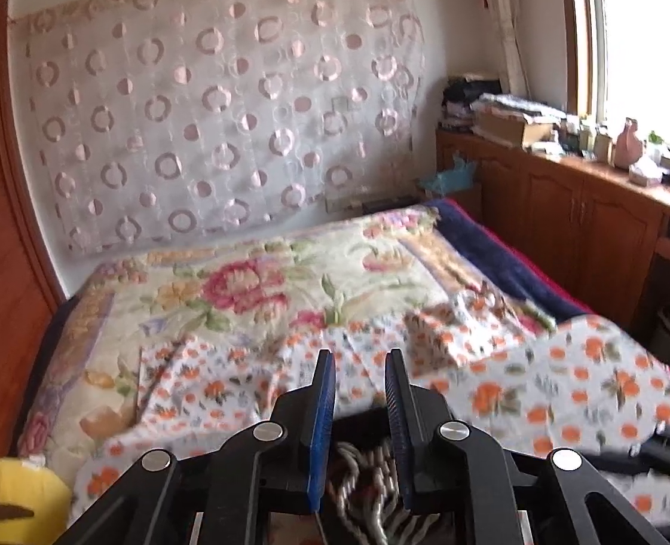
Query: Give me the depth of the spot at x=436, y=308.
Result: That's 0.86 m.
Query: Pick the nearer of the spot at x=236, y=158 and the spot at x=274, y=311.
Result: The spot at x=274, y=311 is nearer the lens.
Query: The spot at x=619, y=97 is less than 3 m from camera, true? Yes or no?
Result: Yes.
Query: What's the range from the camera to the spot at x=586, y=117?
Result: Depth: 1.48 m.
Query: What's the camera depth reading for the spot at x=99, y=42?
Result: Maybe 1.35 m.
Query: Distance of the spot at x=134, y=16 from the lens?
Result: About 1.35 m from the camera.
